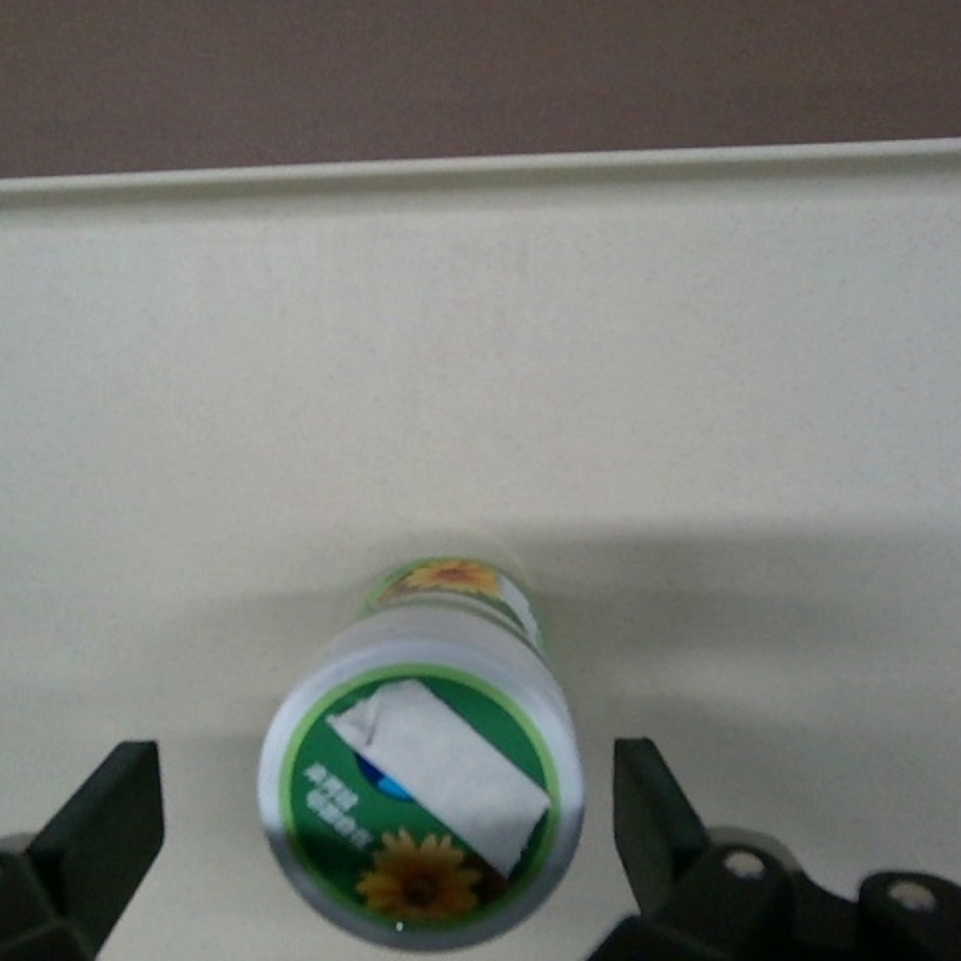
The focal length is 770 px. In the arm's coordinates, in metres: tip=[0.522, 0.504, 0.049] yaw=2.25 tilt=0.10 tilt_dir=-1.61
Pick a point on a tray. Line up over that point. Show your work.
Tray: at (125, 425)
Where the gripper would land: (391, 746)
Error right in the image ≈ -0.081 m
Error up in the image ≈ 0.067 m
Image right, in the arm's axes = (cos(yaw), sin(yaw)) = (cos(2.25), sin(2.25)) = (-0.628, 0.778)
Image up, in the arm's axes = (-sin(yaw), cos(yaw)) = (-0.778, -0.628)
Move = error right · image right + error up · image up = -0.081 · (-0.628, 0.778) + 0.067 · (-0.778, -0.628) = (-0.001, -0.105) m
Target = tip + move = (0.522, 0.504) + (-0.001, -0.105) = (0.521, 0.399) m
Distance to move = √((-0.001)² + (-0.105)²) = 0.105 m
Lined up to begin with (within 0.02 m)? 0.105 ≥ 0.02, so no
